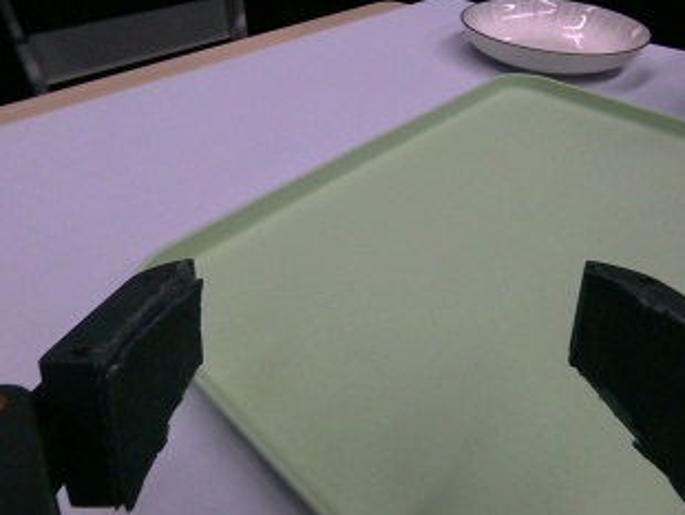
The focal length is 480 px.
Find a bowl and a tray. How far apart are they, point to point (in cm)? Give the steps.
Bowl: pixel (553, 32), depth ≈ 53.2 cm
Tray: pixel (542, 244), depth ≈ 27.0 cm
Difference across the image ≈ 27.2 cm
Depth difference = 53.2 - 27.0 = 26.2 cm
Straight-line distance = √(difference across the image² + depth difference²) = √(27.2² + 26.2²) = 37.8 cm
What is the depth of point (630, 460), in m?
0.181
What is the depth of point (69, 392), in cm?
6.4
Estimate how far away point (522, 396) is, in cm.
20.1
